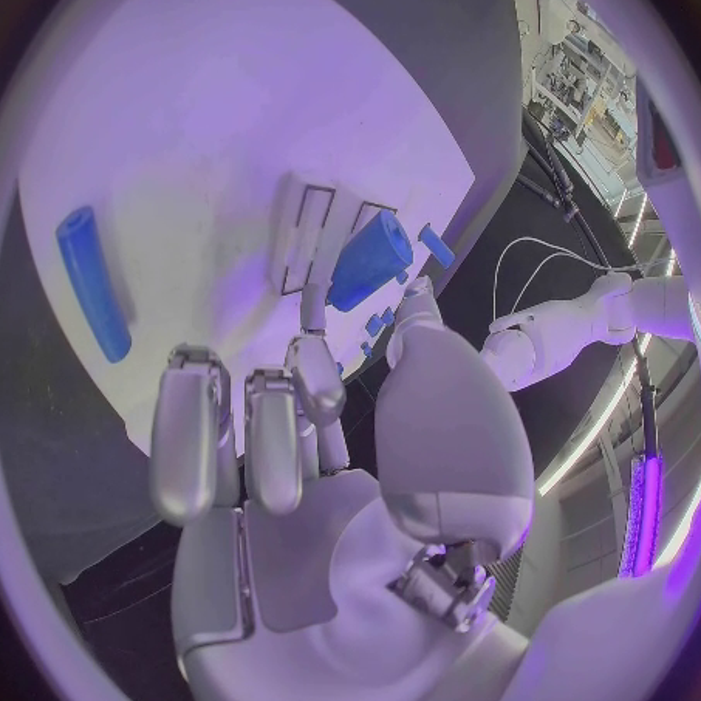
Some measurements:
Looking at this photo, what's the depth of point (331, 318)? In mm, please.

211 millimetres

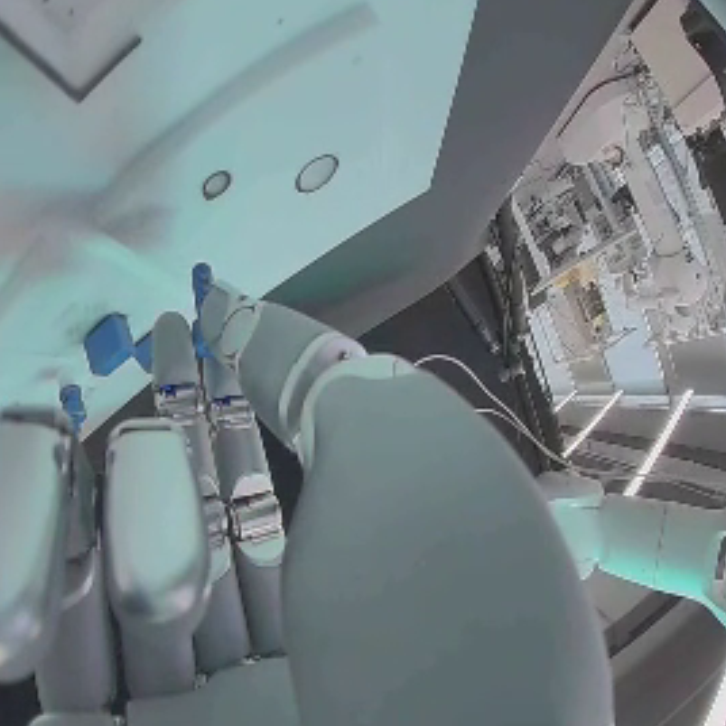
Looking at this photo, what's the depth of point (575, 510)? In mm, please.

426 millimetres

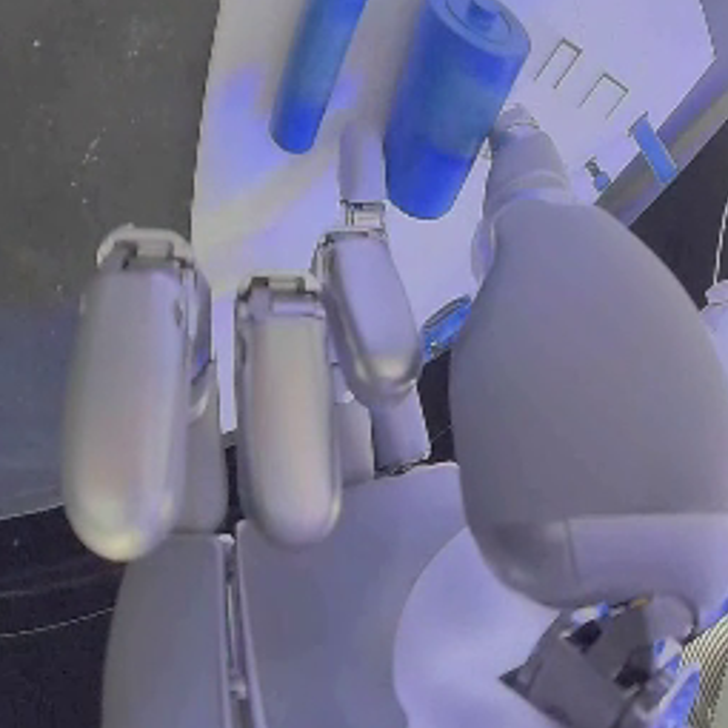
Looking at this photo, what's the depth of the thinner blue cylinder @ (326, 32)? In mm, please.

74 millimetres

